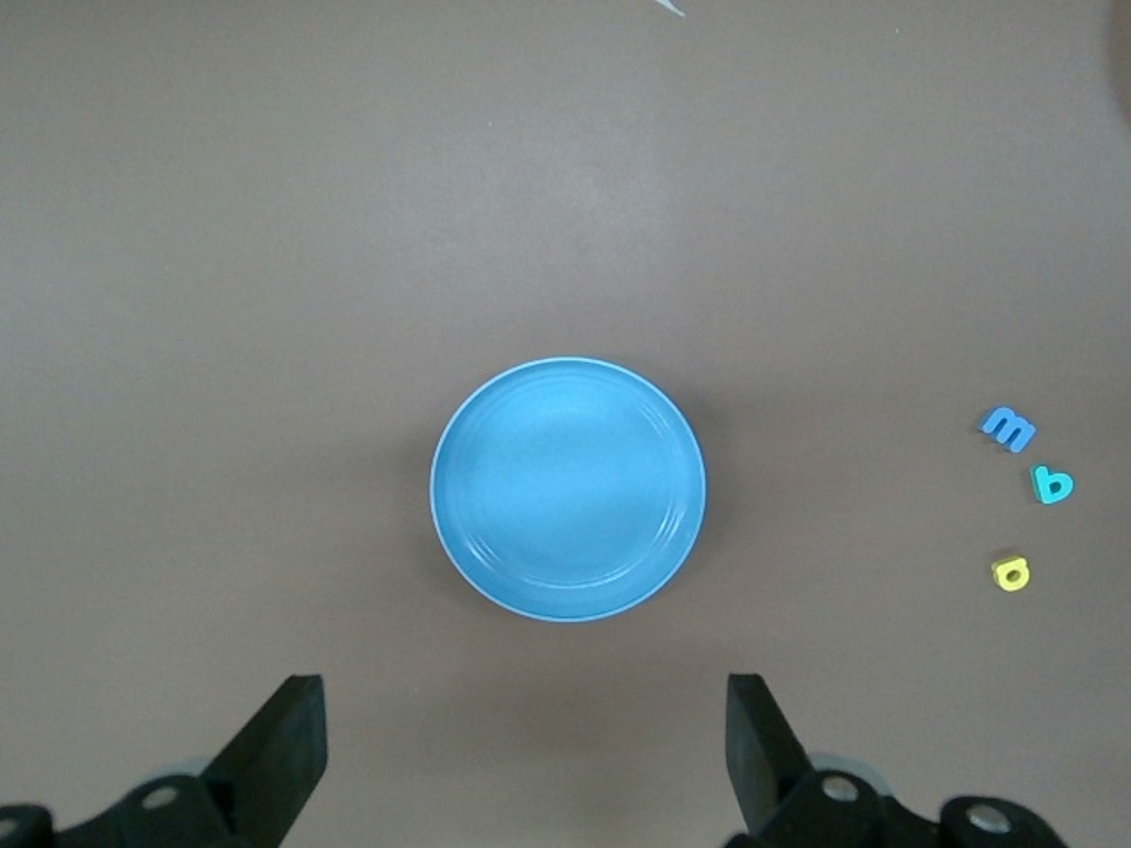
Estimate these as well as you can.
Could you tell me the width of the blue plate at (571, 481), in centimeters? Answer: About 19.6 cm.
